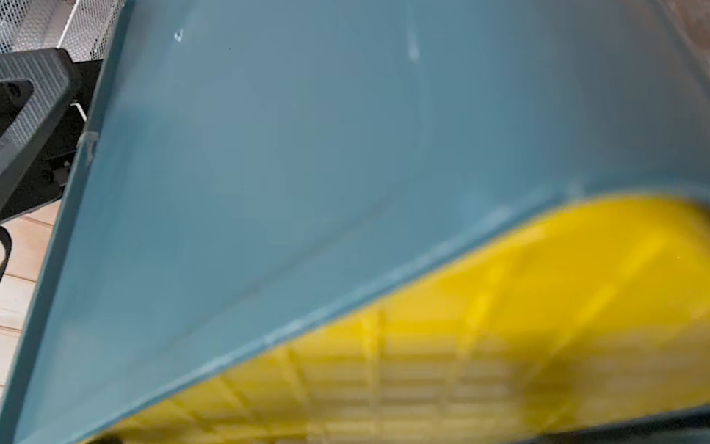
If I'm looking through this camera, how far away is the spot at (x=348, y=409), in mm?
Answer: Maybe 84 mm.
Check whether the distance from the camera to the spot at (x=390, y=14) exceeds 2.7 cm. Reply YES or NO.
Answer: YES.
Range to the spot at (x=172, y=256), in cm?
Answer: It's about 9.5 cm away.
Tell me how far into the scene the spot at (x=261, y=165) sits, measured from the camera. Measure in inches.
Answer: 3.1 in or so.
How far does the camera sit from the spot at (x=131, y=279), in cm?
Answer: Its depth is about 11.0 cm.
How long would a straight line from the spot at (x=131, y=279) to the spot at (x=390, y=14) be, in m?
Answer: Roughly 0.082 m in a straight line.
